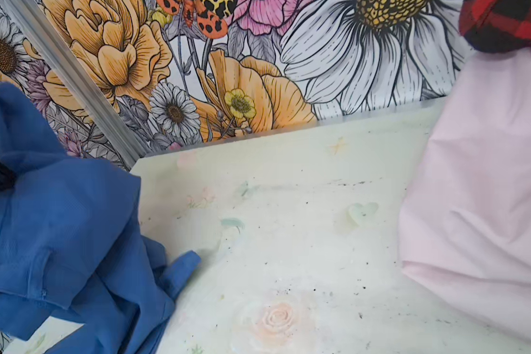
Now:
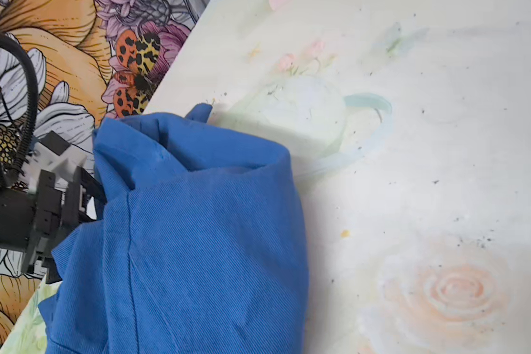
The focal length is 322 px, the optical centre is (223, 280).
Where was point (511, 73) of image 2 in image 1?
[295, 208]
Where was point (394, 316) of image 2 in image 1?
[248, 338]
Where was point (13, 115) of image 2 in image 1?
out of view
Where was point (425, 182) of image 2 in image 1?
[261, 264]
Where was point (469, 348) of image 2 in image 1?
[283, 346]
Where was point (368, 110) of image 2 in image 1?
[233, 227]
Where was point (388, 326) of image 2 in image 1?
[246, 344]
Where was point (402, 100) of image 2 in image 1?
[249, 221]
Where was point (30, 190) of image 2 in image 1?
moved
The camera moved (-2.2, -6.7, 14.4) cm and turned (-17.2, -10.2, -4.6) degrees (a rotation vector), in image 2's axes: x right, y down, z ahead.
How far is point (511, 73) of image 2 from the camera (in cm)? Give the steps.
In image 1: (295, 208)
Lens distortion: small, but non-square pixels can throw off triangulation
Depth by eye ≈ 23.2 cm
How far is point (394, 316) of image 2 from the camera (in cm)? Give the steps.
In image 1: (248, 338)
Lens distortion: small
With the camera's turn undone = (248, 338) rotated by (17.2, 10.2, 4.6) degrees = (306, 245)
Disparity in x = 306 - 394 = -88 px
Pixels from centre = 306 - 223 = 83 px
Depth = (focal length × move right - pixels from centre × move ahead) / disparity = (322 × (-2.2) - 83 × 14.4) / (-88) = (-708.4 - 1195.2) / (-88) = -1903.6 / (-88) = 21.6 cm
